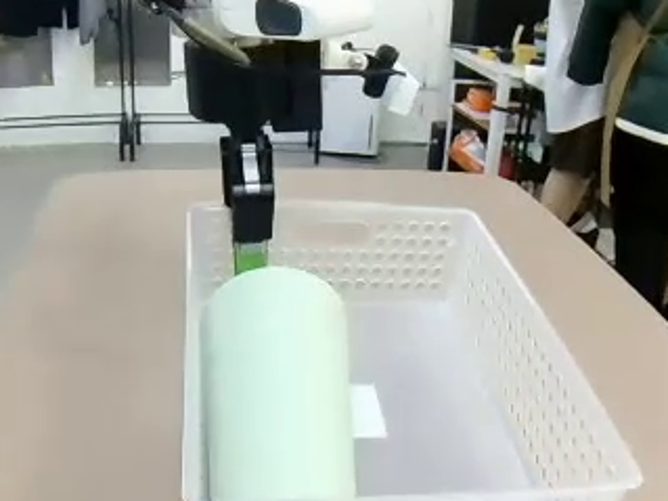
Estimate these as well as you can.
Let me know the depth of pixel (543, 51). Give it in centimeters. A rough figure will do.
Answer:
~295 centimeters
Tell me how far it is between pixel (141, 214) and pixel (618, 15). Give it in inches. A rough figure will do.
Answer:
~58 inches
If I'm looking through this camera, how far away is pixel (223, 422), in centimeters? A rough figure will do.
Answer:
~35 centimeters
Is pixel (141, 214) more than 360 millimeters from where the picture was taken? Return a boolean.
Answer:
true
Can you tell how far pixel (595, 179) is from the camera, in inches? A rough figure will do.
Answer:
~91 inches
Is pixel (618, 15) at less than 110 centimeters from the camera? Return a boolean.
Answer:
false
